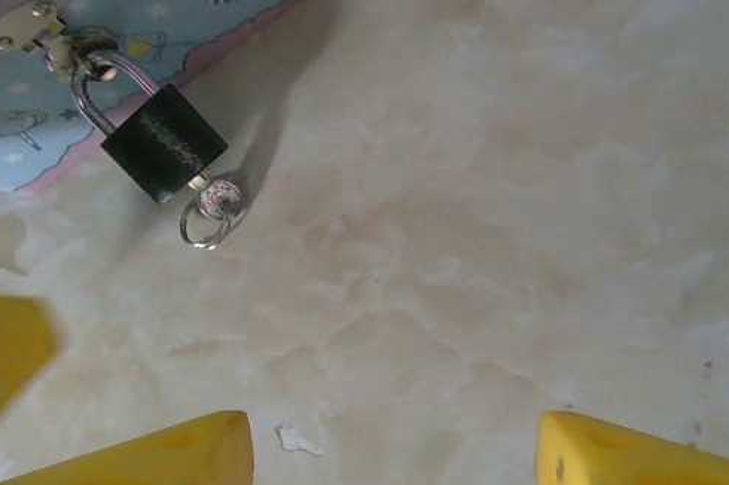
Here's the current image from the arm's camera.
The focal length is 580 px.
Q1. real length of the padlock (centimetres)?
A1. 5.1 cm

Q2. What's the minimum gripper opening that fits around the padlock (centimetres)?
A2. 3.1 cm

